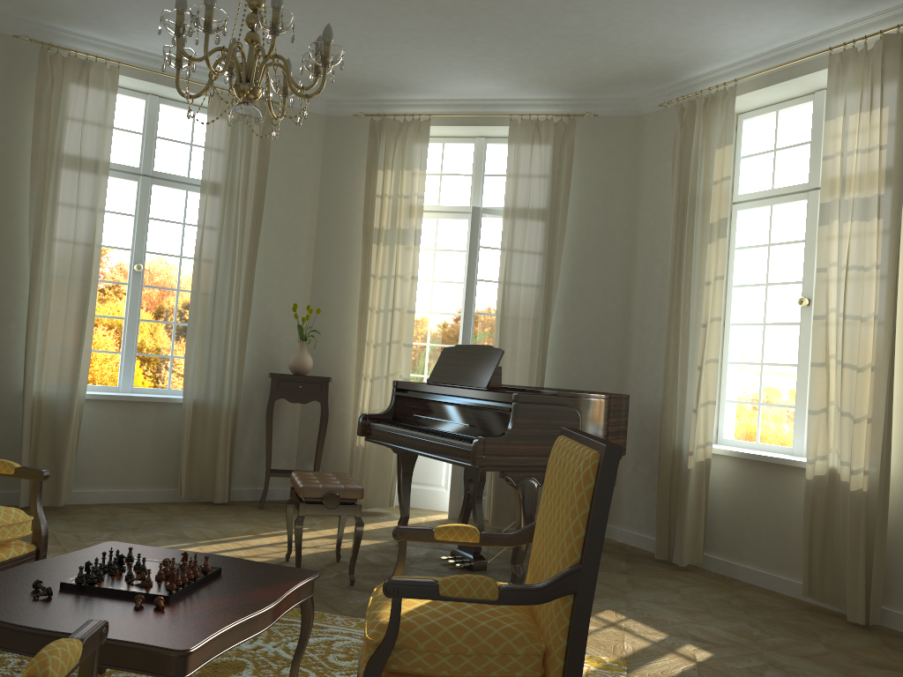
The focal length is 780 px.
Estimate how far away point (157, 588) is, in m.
2.535
